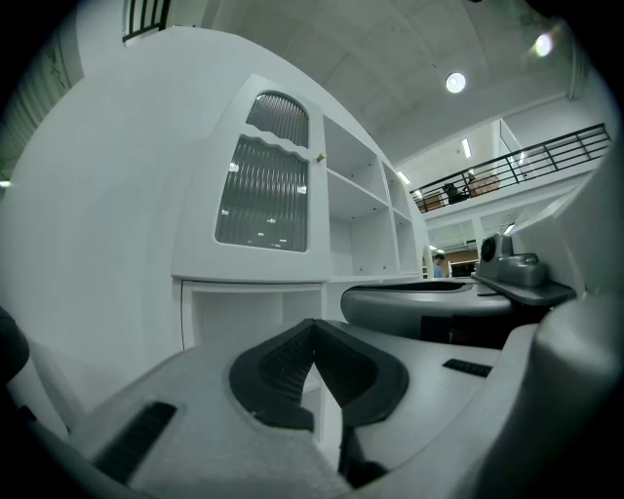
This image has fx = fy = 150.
Point column 239, row 120 — depth? Use meters. Leave out the unit.

0.257

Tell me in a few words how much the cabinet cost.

Can't tell from the photo.

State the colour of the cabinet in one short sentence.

The cabinet is white.

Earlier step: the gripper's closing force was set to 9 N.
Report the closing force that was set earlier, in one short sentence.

The closing force was set to 9 N.

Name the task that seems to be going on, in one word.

Opening

